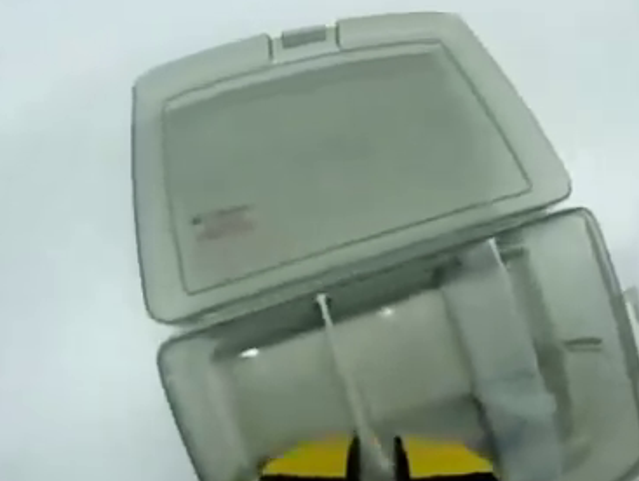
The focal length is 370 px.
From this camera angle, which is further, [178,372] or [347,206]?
[347,206]

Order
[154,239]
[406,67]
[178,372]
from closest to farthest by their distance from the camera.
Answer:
[178,372]
[154,239]
[406,67]

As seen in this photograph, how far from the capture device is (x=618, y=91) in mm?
191

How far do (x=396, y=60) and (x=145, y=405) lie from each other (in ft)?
0.65

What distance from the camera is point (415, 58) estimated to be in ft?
0.55

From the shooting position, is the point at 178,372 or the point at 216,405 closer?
the point at 178,372

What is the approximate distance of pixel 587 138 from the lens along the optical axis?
0.580 feet

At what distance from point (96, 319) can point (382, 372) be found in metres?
0.13

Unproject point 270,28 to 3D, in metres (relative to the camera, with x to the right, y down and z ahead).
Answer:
(-0.032, -0.125, 0.192)

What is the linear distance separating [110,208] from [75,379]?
8.4 cm

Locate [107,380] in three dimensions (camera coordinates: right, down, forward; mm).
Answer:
(-100, 60, 141)

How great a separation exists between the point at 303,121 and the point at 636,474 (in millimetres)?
210

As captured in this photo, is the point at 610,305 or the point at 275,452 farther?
the point at 275,452

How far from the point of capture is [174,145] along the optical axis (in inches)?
5.83

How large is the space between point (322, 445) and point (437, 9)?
0.811ft

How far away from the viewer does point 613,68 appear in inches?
7.77

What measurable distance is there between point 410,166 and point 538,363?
108mm

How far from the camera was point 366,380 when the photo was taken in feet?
0.47

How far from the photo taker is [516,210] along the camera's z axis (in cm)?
13.4

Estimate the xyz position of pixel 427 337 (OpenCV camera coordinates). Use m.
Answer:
(0.045, 0.040, 0.147)

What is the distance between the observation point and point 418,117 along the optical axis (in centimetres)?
15.9

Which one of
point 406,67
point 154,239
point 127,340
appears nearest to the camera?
point 154,239

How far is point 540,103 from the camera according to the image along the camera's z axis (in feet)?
0.60
